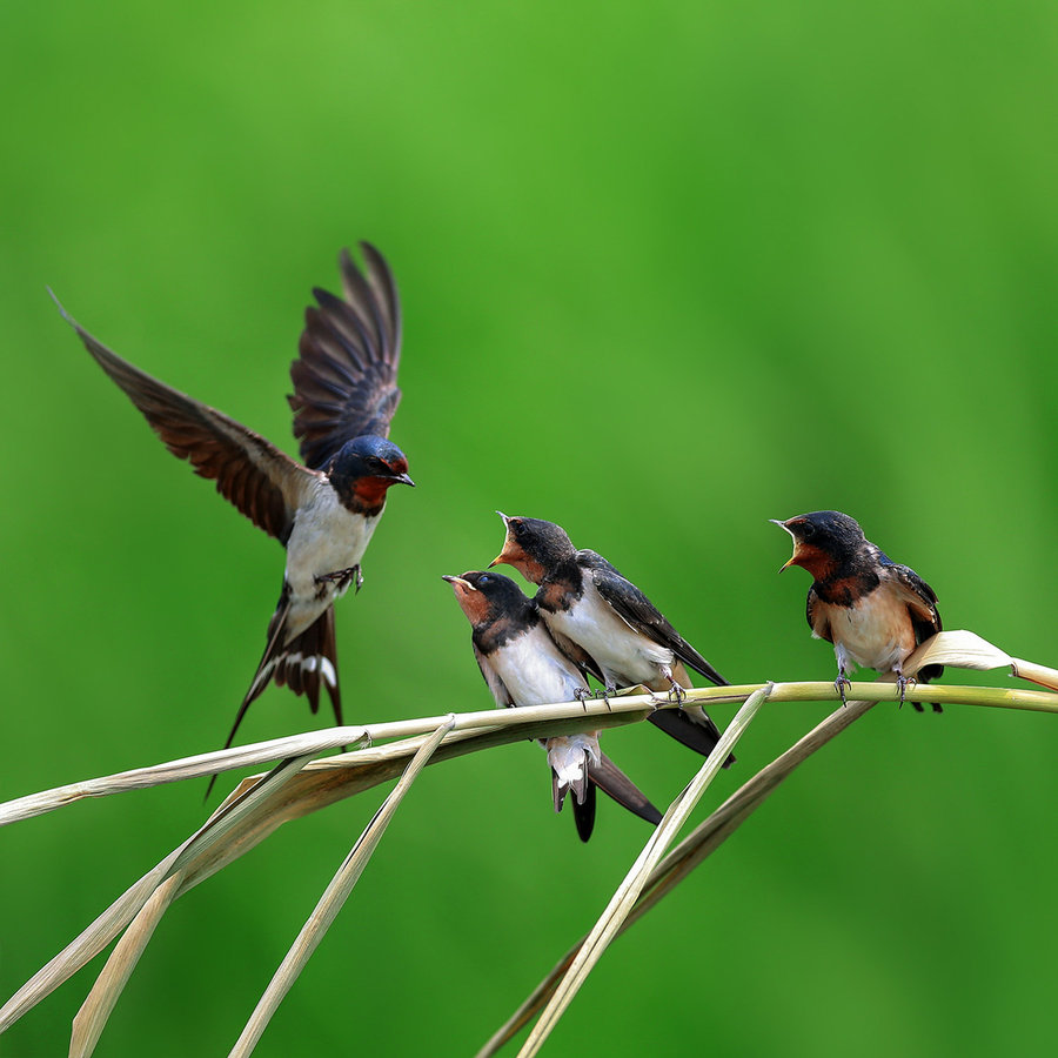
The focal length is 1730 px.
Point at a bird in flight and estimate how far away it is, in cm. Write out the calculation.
Position in the image: (307, 489)
Edge pixels: (226, 747), (342, 253)
Size in pixels = sqrt((342 - 226)^2 + (747 - 253)^2) = 507 px
Real size: about 21.5 cm
Distance from the camera = focal length * real size / size in pixels = 1730 * 21.5 / 507 = 73.4 cm
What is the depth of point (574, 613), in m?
0.546
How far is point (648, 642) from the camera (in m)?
0.551
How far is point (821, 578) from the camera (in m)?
0.546
